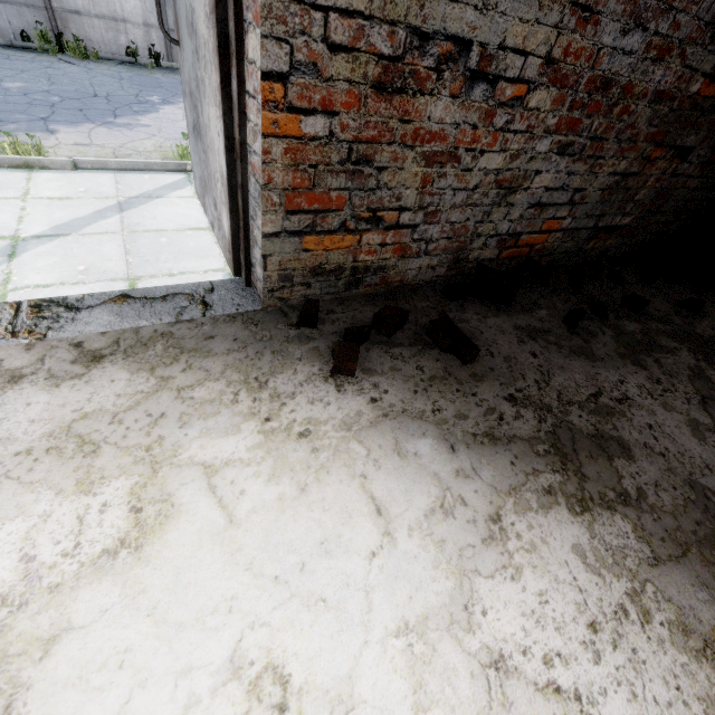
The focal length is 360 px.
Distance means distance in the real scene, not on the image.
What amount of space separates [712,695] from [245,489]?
4.79ft

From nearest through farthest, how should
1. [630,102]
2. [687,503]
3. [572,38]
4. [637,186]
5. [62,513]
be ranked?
[62,513] < [687,503] < [572,38] < [630,102] < [637,186]

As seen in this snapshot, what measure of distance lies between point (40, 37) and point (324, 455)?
15.4 metres

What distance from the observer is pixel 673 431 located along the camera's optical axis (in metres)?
1.74

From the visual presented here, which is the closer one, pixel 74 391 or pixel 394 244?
pixel 74 391

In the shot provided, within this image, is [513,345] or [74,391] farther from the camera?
[513,345]

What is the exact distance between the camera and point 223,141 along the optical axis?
154 cm

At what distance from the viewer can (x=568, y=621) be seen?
3.49 ft

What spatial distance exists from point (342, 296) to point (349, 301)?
0.16 ft

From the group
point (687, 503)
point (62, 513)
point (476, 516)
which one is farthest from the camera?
point (687, 503)

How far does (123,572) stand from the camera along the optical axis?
96cm

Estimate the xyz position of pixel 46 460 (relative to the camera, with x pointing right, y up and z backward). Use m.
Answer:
(-0.98, -0.33, -1.12)

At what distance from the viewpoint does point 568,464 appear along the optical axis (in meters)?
1.48

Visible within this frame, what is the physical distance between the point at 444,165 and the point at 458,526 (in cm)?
161

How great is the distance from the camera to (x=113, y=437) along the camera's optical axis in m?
1.22

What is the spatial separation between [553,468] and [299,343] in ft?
4.00

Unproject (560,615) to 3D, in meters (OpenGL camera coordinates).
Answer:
(0.61, -0.77, -1.07)

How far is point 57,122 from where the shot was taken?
6.44m

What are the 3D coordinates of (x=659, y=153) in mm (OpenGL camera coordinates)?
(2095, 1414, -2479)

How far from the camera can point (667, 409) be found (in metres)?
1.85

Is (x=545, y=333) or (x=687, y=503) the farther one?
(x=545, y=333)

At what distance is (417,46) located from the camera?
134 cm

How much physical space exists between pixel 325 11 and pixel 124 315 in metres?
1.42
